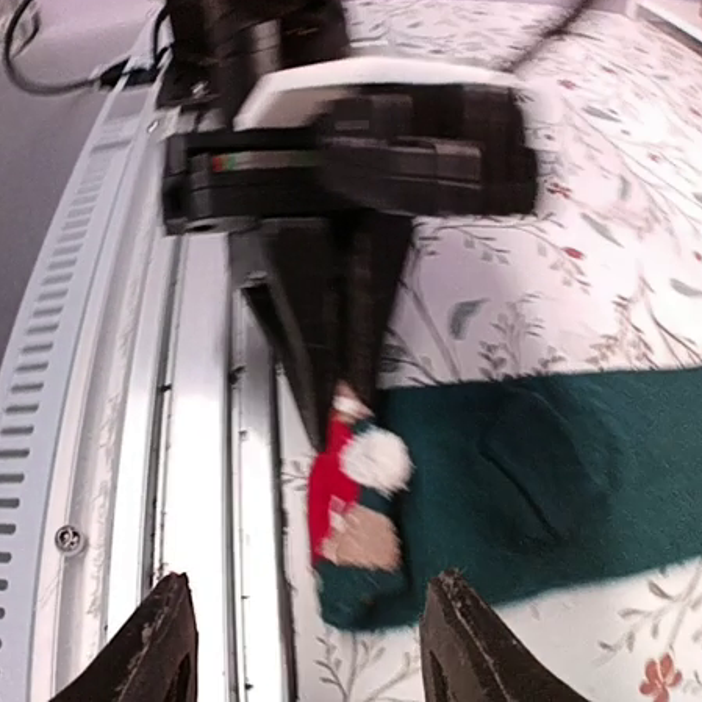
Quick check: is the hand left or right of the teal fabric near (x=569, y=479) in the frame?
left
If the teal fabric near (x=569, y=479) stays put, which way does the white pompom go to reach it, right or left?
right
